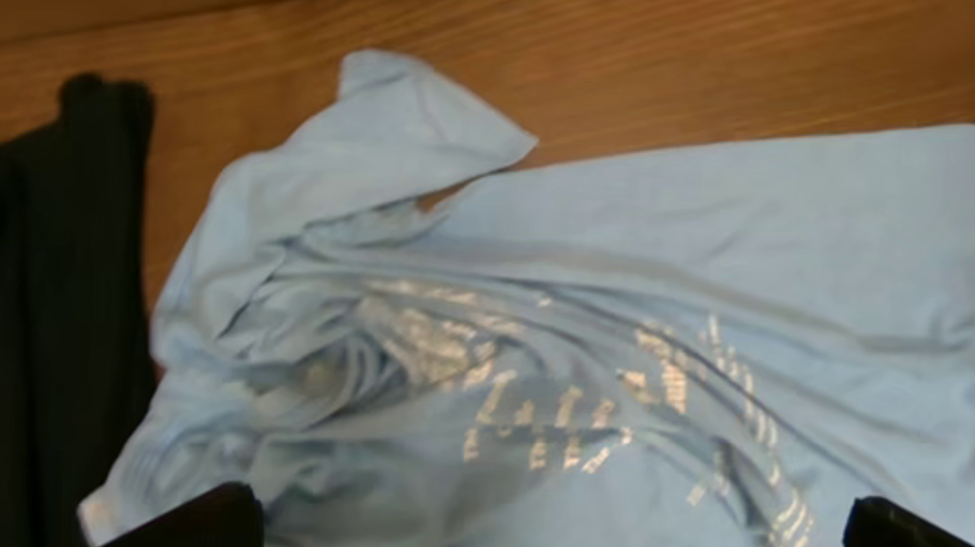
Q: Quick one: lateral offset from the jaws to the long black garment at pixel (49, 325)?
A: Around 28.1cm left.
Q: Quick one: lateral offset from the jaws to the fabric at pixel (578, 381)?
A: Around 1.3cm right.
Q: Would moving the gripper 40cm in its pointing direction leave it still before the long black garment at pixel (49, 325)? Write 1 for yes and 0 for no.
A: 0
Q: How far must the end effector move forward until its tips are level with the fabric at pixel (578, 381)?
A: 24.0cm along the approach axis.
